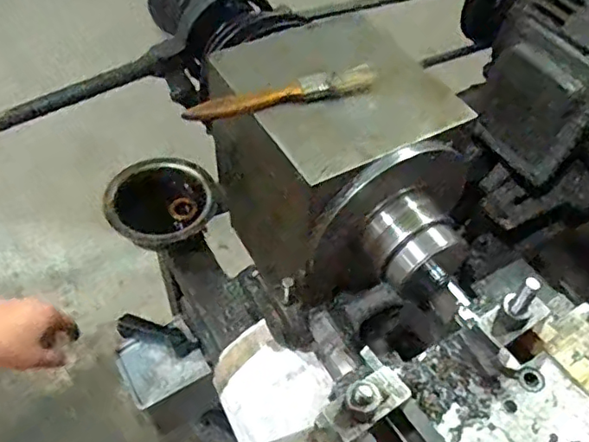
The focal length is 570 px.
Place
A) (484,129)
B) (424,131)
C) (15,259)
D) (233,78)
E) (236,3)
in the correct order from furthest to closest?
(15,259) > (484,129) > (236,3) > (233,78) > (424,131)

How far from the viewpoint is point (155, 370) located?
0.677m

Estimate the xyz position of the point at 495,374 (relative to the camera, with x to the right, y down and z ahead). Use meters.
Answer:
(0.141, 0.108, 0.401)

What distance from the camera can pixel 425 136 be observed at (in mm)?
426

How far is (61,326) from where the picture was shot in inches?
23.83

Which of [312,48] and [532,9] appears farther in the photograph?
[532,9]

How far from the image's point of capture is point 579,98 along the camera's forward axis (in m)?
0.548

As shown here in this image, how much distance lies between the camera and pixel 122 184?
0.720 metres

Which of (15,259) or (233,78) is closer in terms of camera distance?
(233,78)

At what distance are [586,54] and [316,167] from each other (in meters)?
0.349

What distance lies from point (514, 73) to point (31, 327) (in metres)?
0.561

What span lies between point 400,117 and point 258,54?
0.144 meters

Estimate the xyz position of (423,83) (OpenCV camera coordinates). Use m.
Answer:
(0.106, -0.114, 0.470)

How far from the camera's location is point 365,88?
1.502 ft

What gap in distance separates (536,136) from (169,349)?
48.2 centimetres

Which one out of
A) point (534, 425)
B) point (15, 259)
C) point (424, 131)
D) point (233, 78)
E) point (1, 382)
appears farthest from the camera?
point (15, 259)

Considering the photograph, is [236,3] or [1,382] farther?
[1,382]

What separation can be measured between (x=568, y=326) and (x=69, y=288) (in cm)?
133.9

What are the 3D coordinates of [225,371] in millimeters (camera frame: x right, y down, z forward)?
(-76, 166, 633)

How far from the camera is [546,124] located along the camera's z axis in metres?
0.589

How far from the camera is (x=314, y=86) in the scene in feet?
1.473

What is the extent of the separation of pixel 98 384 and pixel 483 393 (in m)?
1.186

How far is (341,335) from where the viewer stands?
0.505 meters
